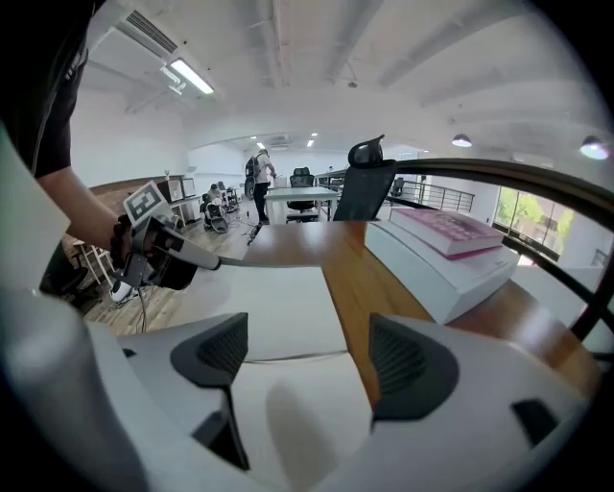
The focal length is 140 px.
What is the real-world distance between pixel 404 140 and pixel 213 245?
5566mm

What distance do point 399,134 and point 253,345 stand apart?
529.5 centimetres

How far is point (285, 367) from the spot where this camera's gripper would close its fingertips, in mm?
60

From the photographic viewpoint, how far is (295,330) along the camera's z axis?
0.146m

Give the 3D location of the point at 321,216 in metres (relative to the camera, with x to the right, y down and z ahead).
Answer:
(0.316, -0.542, 2.909)

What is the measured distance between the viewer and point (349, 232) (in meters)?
0.438

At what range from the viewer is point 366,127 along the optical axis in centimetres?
314.5

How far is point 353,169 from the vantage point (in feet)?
3.010

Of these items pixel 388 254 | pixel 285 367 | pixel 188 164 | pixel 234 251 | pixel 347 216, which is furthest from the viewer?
pixel 188 164

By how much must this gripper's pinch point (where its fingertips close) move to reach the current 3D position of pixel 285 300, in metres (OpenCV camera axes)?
(-0.022, 0.025, 0.081)

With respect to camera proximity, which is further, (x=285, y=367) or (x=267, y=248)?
(x=267, y=248)

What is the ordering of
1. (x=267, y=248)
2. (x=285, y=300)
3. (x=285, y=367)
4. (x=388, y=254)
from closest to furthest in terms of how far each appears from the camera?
(x=285, y=367), (x=285, y=300), (x=388, y=254), (x=267, y=248)

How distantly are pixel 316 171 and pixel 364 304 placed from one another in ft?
21.016

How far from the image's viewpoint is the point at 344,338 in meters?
0.137

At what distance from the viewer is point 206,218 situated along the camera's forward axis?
2.832 meters

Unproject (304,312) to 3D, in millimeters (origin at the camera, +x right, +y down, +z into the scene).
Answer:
(-2, 86, 169)

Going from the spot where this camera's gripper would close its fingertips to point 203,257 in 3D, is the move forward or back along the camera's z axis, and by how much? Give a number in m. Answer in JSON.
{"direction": "forward", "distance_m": 0.080}

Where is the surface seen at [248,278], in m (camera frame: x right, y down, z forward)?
(-0.095, 0.058, 0.226)

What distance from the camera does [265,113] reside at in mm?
2812

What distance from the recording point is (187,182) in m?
2.654

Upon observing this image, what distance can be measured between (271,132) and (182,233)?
3278 mm

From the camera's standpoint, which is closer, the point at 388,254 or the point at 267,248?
the point at 388,254

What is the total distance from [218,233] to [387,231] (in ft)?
10.476

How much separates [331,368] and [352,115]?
4.678 meters

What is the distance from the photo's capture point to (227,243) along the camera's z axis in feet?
7.368

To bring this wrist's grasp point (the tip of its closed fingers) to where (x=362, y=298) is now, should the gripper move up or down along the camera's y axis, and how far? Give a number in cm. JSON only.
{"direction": "down", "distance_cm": 2.6}

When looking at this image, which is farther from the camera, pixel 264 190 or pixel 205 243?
pixel 264 190
